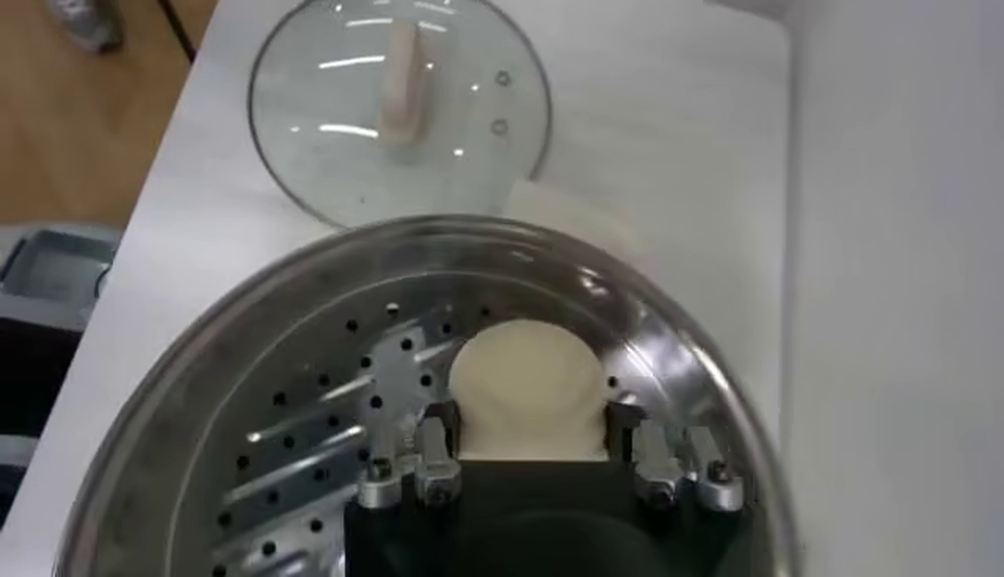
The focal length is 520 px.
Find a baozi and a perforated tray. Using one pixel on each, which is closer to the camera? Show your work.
Baozi: pixel (523, 389), depth ≈ 21.8 cm
Perforated tray: pixel (322, 424), depth ≈ 27.7 cm
Depths: 21.8 < 27.7
Closer to the camera: baozi
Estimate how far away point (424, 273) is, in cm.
27.8
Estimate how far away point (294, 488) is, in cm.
26.8
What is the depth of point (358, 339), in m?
0.284
